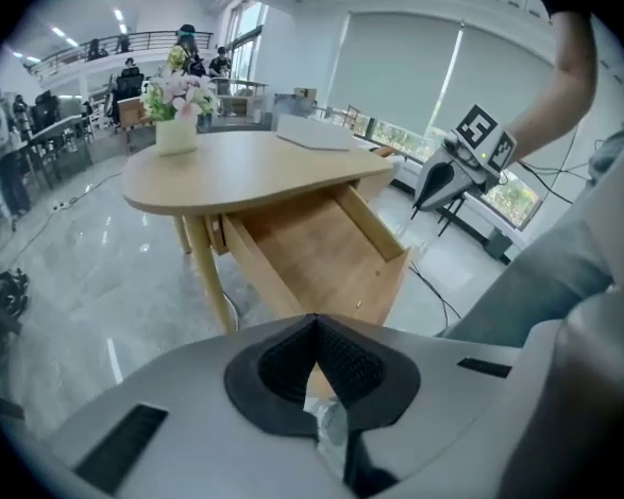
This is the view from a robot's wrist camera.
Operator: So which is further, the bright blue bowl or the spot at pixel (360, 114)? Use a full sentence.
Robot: I can't spot any bright blue bowl.
Operator: Of the spot at pixel (301, 153) and the spot at pixel (246, 104), which is a longer way from the camera? Use a full sentence.
Robot: Of the spot at pixel (301, 153) and the spot at pixel (246, 104), the one with the larger depth is the spot at pixel (246, 104).
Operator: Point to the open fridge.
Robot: I can't spot any open fridge.
Operator: Point to the open drawer.
Robot: (322, 250)
Operator: Work out whether the spot at pixel (425, 222) or the spot at pixel (458, 190) is the more distant one. Use a full sentence.
Robot: Between the spot at pixel (458, 190) and the spot at pixel (425, 222), the one that lies farther from the camera is the spot at pixel (425, 222).
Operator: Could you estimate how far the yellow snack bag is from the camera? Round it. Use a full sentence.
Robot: I can't answer that: there isn't a yellow snack bag in the photo.
